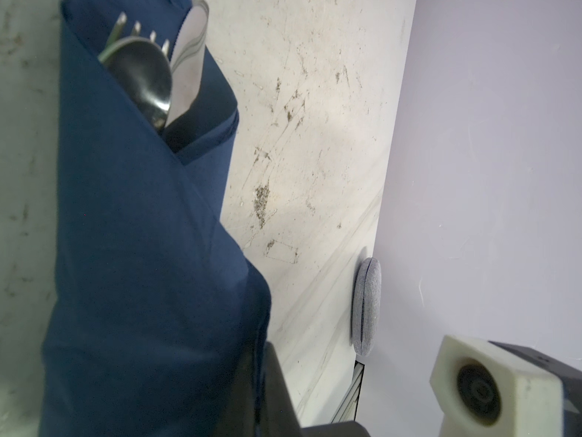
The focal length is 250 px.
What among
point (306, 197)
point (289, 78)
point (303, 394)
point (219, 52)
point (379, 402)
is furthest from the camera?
point (379, 402)

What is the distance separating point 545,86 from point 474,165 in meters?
0.127

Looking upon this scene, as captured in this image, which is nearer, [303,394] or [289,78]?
[289,78]

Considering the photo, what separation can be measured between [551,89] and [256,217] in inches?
19.72

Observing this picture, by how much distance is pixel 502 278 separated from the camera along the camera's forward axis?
17.71 inches

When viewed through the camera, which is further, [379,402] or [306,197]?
[379,402]

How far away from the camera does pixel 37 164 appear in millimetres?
66

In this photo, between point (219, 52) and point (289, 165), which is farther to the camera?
point (289, 165)

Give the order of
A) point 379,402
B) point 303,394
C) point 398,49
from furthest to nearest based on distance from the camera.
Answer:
point 379,402, point 398,49, point 303,394

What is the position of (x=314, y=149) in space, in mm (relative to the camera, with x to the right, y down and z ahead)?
(19, -55, 218)

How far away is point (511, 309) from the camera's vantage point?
0.446m

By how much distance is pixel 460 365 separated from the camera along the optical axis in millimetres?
118

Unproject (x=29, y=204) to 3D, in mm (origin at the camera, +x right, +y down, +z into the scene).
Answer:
(-79, -4, 66)

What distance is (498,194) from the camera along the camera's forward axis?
44.6 cm

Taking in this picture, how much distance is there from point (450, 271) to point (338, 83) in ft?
1.304

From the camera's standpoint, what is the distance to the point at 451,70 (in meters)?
0.469

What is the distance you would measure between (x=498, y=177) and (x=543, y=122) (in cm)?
8.7

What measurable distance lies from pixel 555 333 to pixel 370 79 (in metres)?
0.444

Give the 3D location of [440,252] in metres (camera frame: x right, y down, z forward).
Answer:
(0.265, 0.056, 0.488)

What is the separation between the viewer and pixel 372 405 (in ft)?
1.851

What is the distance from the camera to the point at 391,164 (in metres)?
0.514

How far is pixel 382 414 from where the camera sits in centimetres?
55.5

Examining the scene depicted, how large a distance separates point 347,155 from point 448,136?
0.291 meters
